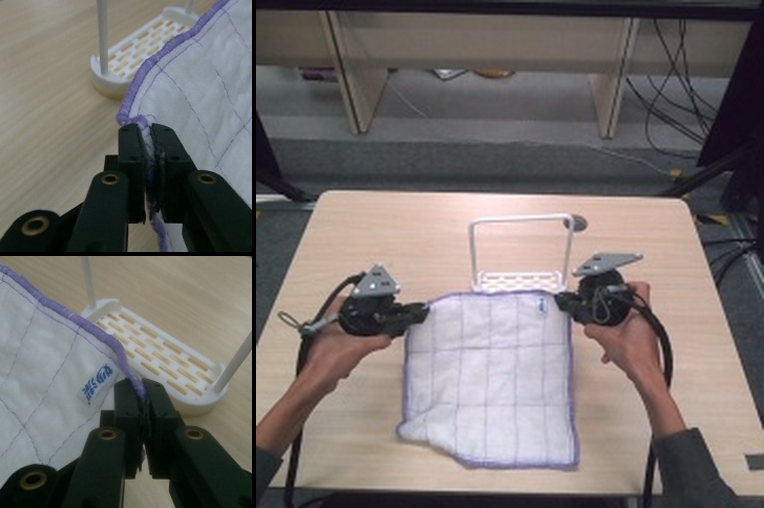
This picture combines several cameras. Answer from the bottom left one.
### What is the distance between the camera and the small blue label at x=97, y=383? Roughly is fine.
0.13 m

### Depth check: which is nearer the camera, the hem at x=137, y=383 or pixel x=237, y=337?
the hem at x=137, y=383

### Camera-to-pixel x=55, y=404 range? Roughly is fine.
0.16 m

### Report the depth value at pixel x=173, y=475. Roughly is fine.
0.07 m

### Find the distance between the hem at x=137, y=383 and the small blue label at x=97, y=383. Roughly is fine.
0.03 m

### Length of the straight line joining pixel x=195, y=330 and pixel x=54, y=312? Roughly is fine.
0.17 m

### What is the depth value of pixel x=237, y=395? Roughly is fine.
0.23 m

### Is pixel x=195, y=330 less than 0.35 m out from the lens?
yes

